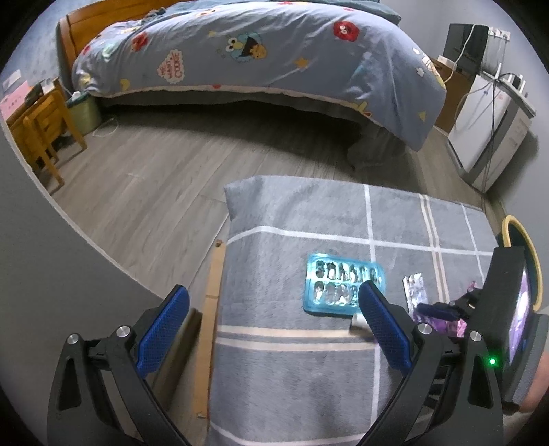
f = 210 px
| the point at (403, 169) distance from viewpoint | 72.3 centimetres. |
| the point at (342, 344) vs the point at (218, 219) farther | The point at (218, 219). |
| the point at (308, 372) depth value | 17.1 centimetres. |
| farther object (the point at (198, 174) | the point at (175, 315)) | The point at (198, 174). |
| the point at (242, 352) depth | 18.1 centimetres. |
